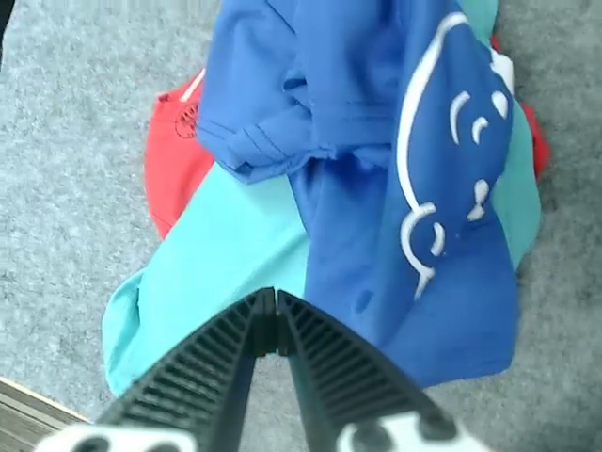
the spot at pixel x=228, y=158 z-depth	0.23 metres.
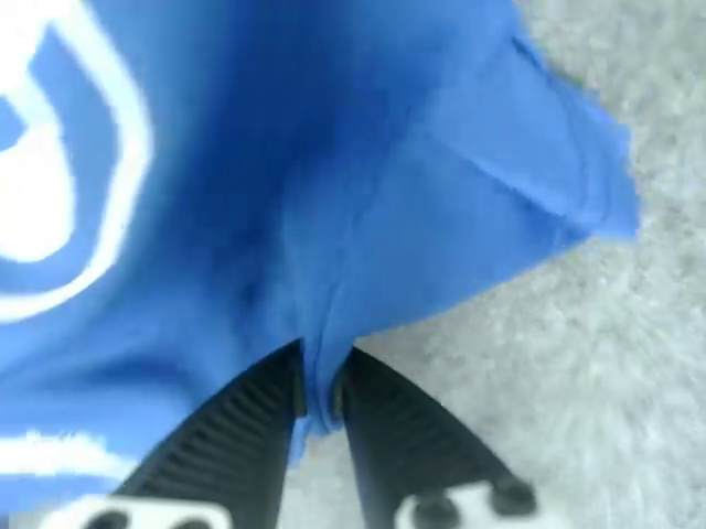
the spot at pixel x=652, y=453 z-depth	0.17 metres.
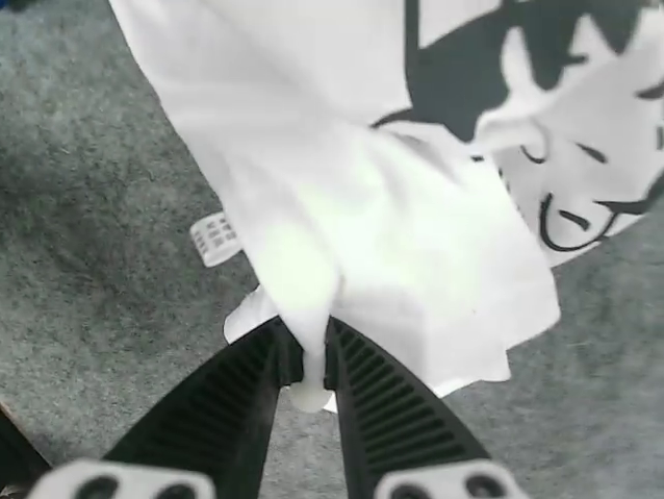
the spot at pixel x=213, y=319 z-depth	0.20 metres.
